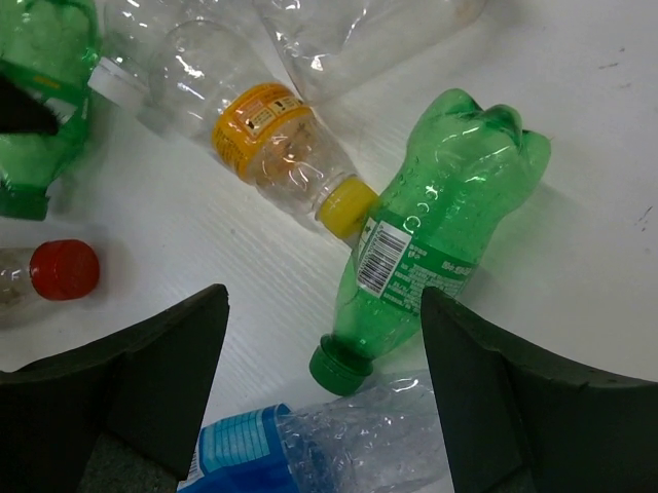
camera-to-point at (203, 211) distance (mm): 268
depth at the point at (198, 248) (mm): 265
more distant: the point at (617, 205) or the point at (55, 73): point at (55, 73)
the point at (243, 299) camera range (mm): 252
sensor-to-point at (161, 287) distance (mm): 268
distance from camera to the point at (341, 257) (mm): 240
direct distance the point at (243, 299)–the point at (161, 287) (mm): 61
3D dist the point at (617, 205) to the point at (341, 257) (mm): 149
